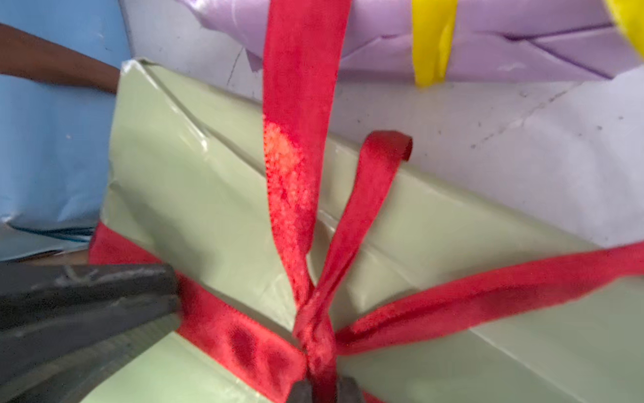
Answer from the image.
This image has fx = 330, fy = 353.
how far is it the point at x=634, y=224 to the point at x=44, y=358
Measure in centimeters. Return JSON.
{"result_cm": 19.4}
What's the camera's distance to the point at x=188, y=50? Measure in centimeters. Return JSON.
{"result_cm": 18.1}
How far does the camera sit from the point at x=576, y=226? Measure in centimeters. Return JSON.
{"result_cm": 13.4}
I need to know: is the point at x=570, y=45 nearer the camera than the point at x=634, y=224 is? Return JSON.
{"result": true}
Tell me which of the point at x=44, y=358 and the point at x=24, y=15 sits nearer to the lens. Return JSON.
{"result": "point at x=44, y=358"}
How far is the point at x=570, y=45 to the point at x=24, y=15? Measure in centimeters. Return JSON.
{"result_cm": 19.4}
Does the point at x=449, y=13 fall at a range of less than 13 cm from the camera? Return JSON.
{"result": true}
